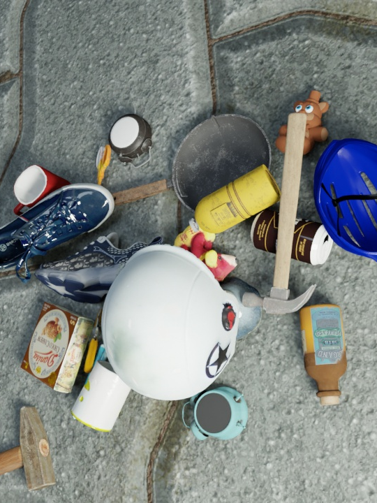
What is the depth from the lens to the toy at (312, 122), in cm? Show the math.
Opposite edges: (316, 90), (281, 152)
Physical span parallel to the image plane ≈ 12.8 cm
Span in pixels = √((316 - 281)² + (152 - 90)²) = 71 px
Focal length ≈ 640 px
Distance = focal length × physical span / span in pixels = 640 × 12.8 / 71 = 115.4 cm
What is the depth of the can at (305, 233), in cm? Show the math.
Opposite edges: (251, 224), (332, 247)
Physical span parallel to the image plane ≈ 14.4 cm
Span in pixels = √((332 - 251)² + (247 - 224)²) = 84 px
Distance = focal length × physical span / span in pixels = 640 × 14.4 / 84 = 109.7 cm
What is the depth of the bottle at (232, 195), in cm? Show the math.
Opposite edges: (197, 223), (274, 179)
Physical span parallel to the image plane ≈ 15.7 cm
Span in pixels = √((274 - 197)² + (223 - 179)²) = 89 px
Distance = focal length × physical span / span in pixels = 640 × 15.7 / 89 = 112.9 cm
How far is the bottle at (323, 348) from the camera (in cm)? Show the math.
Opposite edges: (319, 304), (330, 405)
Physical span parallel to the image plane ≈ 16.3 cm
Span in pixels = √((330 - 319)² + (405 - 304)²) = 102 px
Distance = focal length × physical span / span in pixels = 640 × 16.3 / 102 = 102.3 cm
